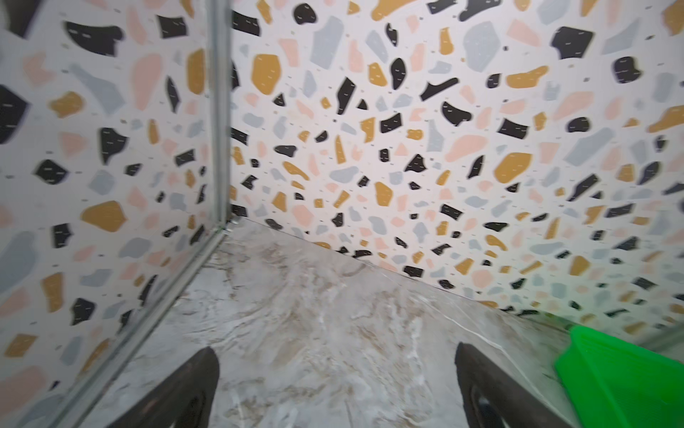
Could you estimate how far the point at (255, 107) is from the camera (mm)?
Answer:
477 millimeters.
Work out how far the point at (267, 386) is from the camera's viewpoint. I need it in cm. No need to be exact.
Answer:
38 centimeters.
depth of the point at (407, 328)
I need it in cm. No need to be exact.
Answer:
52 centimeters.
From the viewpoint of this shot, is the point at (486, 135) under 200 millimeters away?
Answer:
No.
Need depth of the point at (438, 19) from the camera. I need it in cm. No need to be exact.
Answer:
37 centimeters.
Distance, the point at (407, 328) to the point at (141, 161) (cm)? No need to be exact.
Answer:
56 centimeters.
